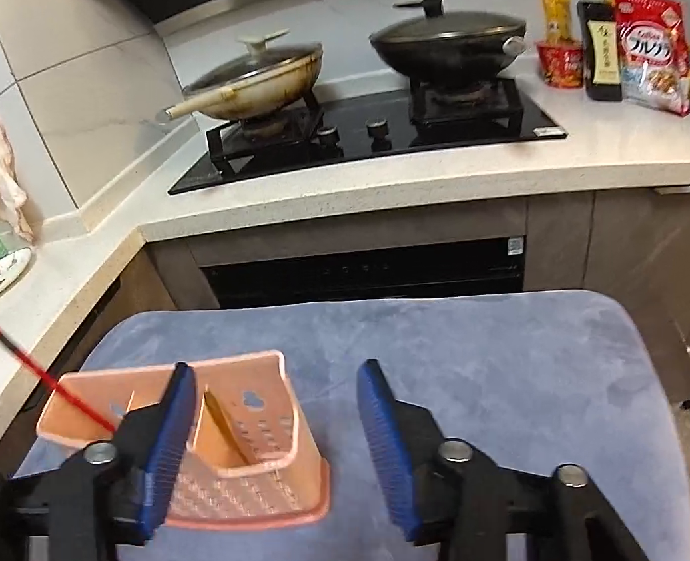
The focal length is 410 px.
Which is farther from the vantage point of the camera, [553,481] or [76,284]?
[76,284]

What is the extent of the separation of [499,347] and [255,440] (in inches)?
9.81

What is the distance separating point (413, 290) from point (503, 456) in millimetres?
435

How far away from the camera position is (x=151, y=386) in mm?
264

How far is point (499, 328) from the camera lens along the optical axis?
0.41 meters

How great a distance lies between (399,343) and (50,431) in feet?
1.10

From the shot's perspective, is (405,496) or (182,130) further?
(182,130)

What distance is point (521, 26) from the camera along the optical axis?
1.949ft

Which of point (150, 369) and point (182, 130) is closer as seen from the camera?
point (150, 369)

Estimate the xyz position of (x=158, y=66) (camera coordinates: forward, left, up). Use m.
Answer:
(0.963, 0.505, 0.607)

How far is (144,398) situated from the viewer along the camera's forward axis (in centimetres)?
27.2

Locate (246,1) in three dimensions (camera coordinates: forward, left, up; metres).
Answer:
(0.860, 0.222, 0.715)

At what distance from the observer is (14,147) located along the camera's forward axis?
60.3 cm

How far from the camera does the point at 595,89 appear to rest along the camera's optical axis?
0.70 meters

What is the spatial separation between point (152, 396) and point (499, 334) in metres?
0.33

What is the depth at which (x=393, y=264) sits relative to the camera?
27.12 inches

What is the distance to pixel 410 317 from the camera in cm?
45.3
